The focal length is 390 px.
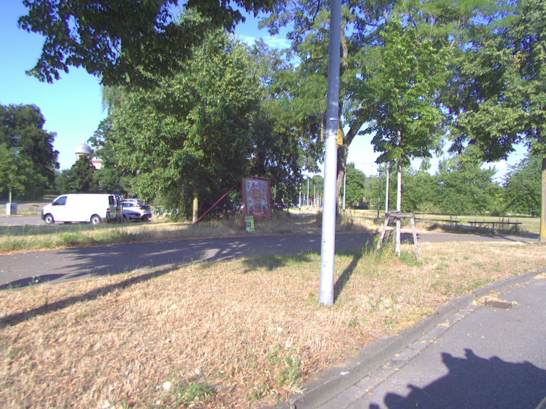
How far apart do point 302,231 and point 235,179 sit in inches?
149

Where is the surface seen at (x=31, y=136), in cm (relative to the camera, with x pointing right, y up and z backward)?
(-4086, 1109, -6309)

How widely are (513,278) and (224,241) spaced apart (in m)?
7.71

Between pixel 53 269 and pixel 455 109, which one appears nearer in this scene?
pixel 53 269

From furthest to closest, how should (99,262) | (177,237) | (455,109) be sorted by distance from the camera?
(455,109), (177,237), (99,262)

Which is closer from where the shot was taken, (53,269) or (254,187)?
(53,269)

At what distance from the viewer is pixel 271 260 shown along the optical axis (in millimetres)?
8871

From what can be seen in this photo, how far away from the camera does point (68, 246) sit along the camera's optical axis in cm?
980

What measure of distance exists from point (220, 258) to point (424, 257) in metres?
5.63

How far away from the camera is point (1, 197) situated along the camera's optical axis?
45769mm

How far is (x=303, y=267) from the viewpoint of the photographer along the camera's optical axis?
8288 mm

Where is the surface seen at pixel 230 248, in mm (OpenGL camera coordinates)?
(-1230, -1220, -10995)

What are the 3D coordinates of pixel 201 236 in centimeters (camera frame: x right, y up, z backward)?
(-248, -108, -1326)

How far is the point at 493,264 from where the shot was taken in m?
9.96

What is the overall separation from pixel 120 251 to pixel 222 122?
6.33 meters

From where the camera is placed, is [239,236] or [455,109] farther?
[455,109]

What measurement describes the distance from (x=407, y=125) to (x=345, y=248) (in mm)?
4369

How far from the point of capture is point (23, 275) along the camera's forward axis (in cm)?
631

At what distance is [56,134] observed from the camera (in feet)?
222

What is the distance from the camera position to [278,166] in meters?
31.8

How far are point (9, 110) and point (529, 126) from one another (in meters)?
72.9

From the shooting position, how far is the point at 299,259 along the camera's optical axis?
29.9 feet

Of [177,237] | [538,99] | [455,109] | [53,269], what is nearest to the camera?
[53,269]
